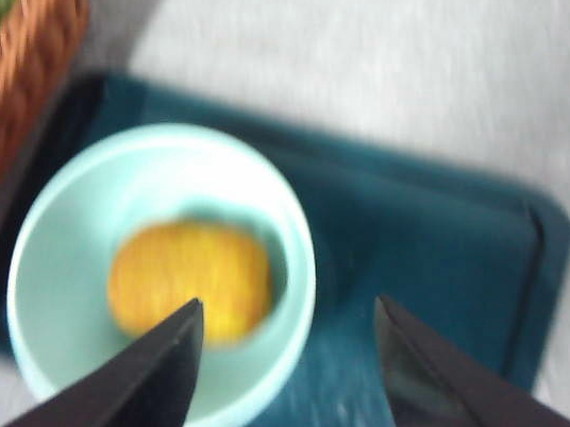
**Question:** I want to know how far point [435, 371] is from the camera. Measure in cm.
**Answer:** 8.5 centimetres

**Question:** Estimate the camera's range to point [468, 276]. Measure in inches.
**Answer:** 8.6 inches

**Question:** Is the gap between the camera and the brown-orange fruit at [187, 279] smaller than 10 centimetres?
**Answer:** no

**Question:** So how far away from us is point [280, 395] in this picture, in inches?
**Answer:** 8.7 inches

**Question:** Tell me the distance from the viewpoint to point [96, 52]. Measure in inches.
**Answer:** 10.7 inches

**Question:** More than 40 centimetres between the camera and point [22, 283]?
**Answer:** no

